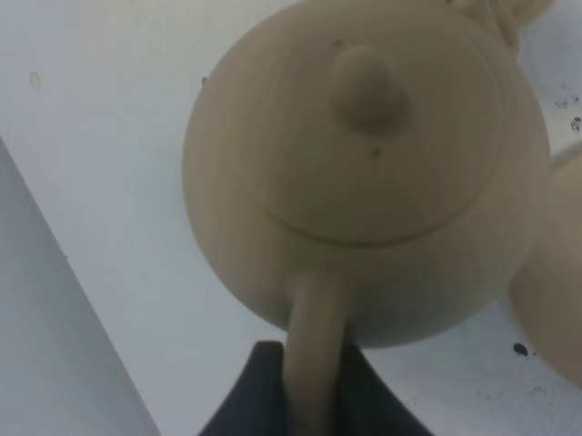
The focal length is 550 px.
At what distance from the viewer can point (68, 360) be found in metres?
0.351

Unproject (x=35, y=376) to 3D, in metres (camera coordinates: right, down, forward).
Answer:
(-0.152, 0.096, 0.336)

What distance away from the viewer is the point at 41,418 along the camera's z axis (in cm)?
33.5

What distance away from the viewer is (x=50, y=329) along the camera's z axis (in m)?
0.349

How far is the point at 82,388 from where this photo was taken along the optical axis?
0.351 meters

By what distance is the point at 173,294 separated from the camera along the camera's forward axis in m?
0.303

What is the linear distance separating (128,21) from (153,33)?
16mm

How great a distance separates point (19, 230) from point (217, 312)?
159mm

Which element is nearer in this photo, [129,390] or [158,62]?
[158,62]

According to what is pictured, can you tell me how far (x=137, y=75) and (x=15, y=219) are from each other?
6.40 inches

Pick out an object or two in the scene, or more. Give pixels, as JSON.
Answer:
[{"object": "teapot", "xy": [364, 173]}]

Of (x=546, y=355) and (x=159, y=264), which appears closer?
(x=546, y=355)

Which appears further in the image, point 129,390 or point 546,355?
point 129,390

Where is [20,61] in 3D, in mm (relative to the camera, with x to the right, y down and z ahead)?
(-148, -86, 308)

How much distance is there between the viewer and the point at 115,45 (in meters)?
0.255

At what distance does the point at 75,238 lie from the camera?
0.341m

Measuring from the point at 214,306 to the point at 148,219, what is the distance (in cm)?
5.8

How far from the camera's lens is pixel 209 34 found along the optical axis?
21.7 centimetres
